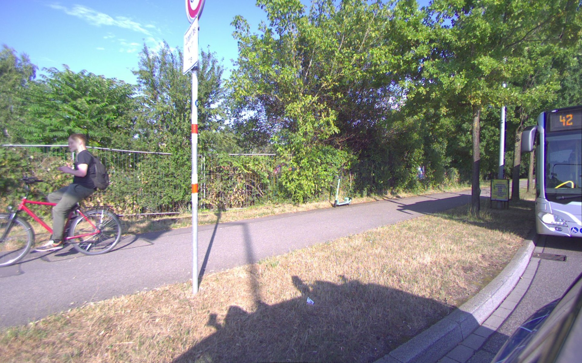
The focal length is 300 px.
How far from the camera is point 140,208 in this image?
10445 mm

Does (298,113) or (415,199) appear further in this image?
(415,199)

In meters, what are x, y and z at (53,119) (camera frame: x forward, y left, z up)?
(8.32, 6.47, 1.55)

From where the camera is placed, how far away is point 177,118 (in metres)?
9.04

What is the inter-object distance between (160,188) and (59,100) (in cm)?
397

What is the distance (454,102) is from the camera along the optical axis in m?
10.2

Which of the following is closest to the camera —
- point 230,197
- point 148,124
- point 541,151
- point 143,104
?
point 541,151

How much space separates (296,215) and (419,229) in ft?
10.7

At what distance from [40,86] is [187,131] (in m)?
4.48

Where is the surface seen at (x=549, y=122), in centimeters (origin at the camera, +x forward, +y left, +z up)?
(644, -561, 115)

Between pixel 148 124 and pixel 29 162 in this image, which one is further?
pixel 148 124

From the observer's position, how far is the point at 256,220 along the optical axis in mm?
7958

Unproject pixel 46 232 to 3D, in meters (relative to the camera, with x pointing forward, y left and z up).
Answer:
(4.50, 3.60, -0.79)

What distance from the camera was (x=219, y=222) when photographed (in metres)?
7.59

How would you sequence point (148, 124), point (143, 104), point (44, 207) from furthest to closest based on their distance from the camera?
point (148, 124)
point (143, 104)
point (44, 207)

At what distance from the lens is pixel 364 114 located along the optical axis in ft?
42.5

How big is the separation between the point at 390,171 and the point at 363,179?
107 inches

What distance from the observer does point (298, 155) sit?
10.5 metres

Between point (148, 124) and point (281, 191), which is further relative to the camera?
point (281, 191)

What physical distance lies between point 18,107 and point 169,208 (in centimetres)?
522

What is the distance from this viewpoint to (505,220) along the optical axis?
866cm

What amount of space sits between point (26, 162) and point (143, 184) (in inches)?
107

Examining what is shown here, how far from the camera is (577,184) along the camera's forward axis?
22.2 feet
